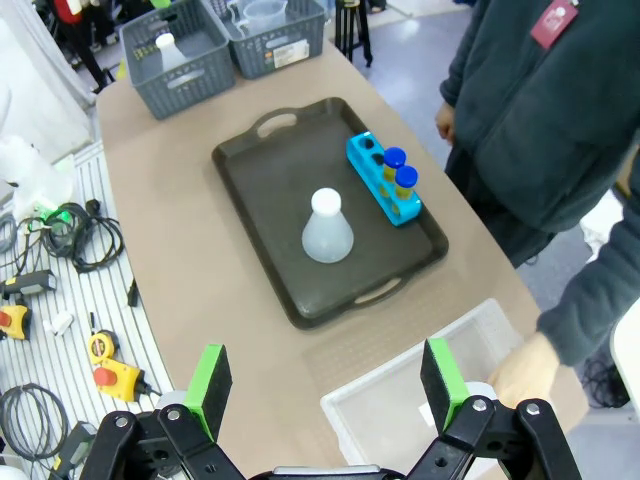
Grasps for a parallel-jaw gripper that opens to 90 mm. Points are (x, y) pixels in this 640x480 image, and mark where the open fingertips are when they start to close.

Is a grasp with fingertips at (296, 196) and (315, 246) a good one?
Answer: No

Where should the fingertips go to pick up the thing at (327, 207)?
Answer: [[299, 212], [352, 215]]

